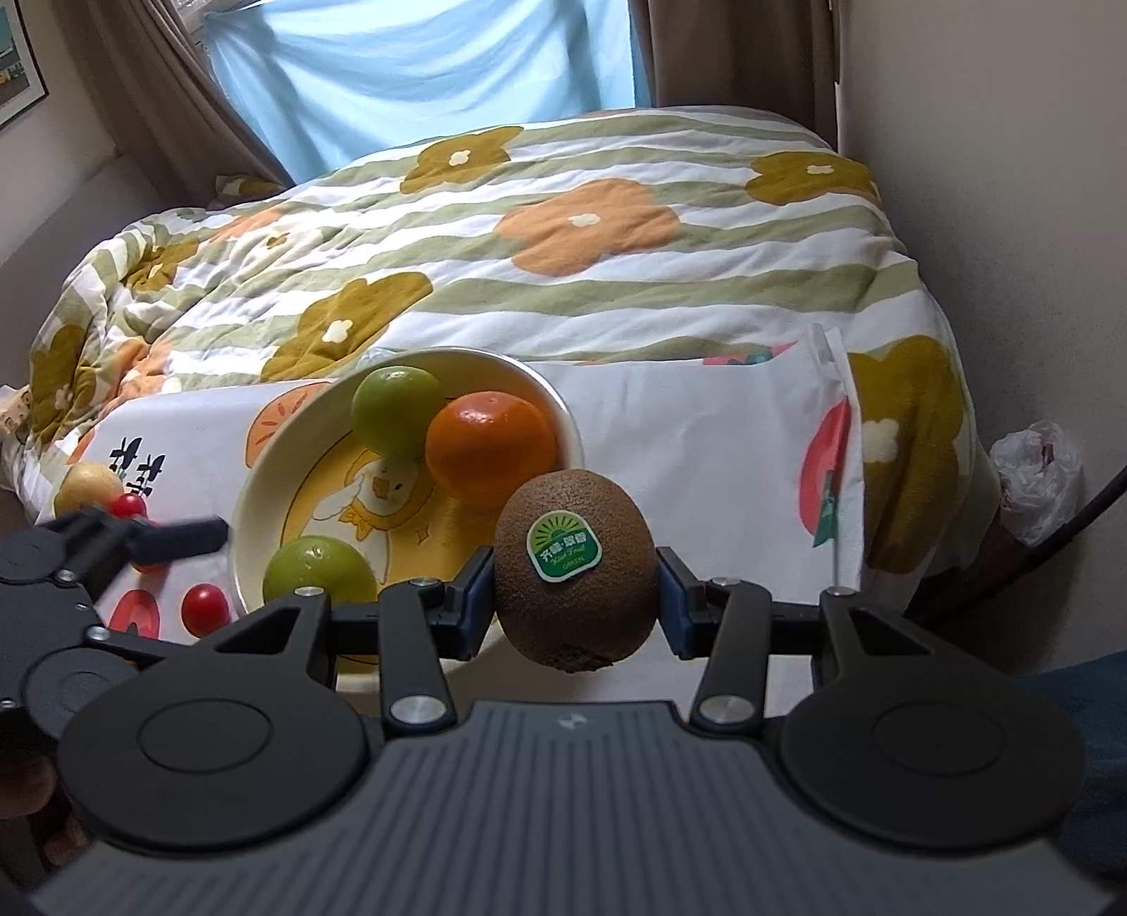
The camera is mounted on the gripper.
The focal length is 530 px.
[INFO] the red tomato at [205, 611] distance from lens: 0.233m
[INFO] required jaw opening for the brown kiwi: 0.039m
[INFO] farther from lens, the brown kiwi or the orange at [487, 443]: the orange
